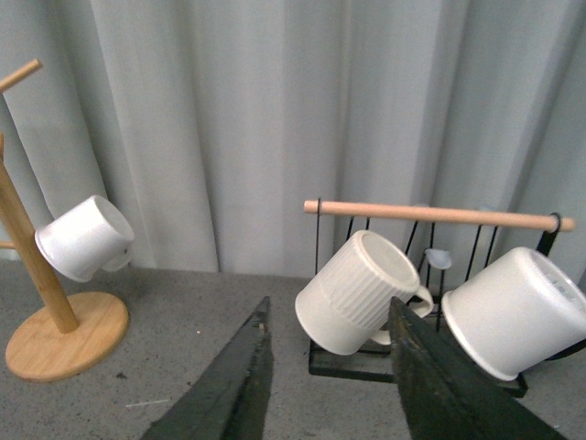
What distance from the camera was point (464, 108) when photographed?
0.433m

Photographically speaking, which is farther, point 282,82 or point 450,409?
point 282,82

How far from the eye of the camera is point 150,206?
478mm

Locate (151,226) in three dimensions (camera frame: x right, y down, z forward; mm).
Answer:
(-195, 3, 500)

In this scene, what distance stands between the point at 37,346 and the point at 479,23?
0.602 metres

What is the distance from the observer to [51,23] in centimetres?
38.4

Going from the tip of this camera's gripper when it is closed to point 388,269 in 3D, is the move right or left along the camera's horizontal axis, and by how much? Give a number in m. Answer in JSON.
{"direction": "right", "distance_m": 0.074}

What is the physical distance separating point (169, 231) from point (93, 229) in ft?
0.467

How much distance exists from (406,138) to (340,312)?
220 mm

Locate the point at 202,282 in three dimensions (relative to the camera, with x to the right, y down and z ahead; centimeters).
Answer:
(-13.0, 8.4, 52.2)

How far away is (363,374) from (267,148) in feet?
0.895

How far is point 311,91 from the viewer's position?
394mm

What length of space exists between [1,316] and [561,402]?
2.155ft

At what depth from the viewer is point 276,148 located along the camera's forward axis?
0.428 metres

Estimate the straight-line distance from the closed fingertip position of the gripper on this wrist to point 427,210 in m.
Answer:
0.274

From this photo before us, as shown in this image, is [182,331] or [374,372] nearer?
[374,372]

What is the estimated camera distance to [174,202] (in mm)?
472

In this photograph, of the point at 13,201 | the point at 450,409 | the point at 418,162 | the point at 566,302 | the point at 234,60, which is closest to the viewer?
the point at 450,409

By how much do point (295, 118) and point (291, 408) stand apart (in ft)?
0.997

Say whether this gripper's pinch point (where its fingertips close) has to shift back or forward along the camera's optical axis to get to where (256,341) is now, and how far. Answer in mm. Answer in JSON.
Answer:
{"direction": "back", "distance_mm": 21}

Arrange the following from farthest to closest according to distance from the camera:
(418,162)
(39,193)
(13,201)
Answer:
(39,193) > (418,162) > (13,201)

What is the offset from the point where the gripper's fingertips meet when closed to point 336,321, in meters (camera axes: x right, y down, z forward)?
(0.030, 0.064, 0.224)

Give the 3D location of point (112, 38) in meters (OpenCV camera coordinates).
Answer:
(-0.180, -0.185, 0.358)

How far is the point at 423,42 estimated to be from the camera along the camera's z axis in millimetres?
364

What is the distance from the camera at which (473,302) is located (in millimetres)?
319

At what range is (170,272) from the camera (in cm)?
54.3

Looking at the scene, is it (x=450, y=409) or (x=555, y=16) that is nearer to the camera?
(x=450, y=409)
